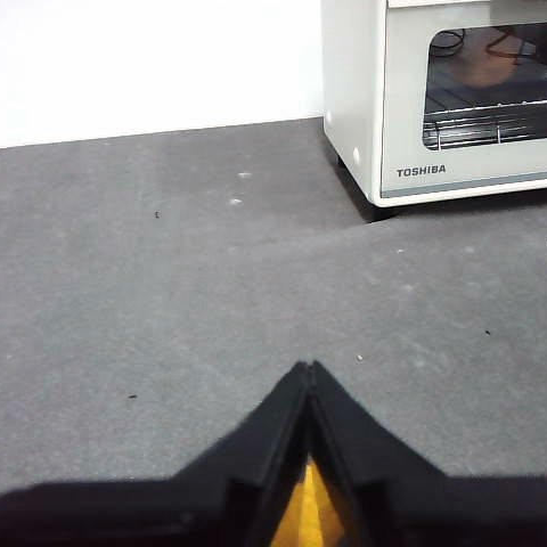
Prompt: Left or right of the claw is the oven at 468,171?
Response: Right

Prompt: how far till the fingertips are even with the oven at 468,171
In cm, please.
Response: About 32.7 centimeters

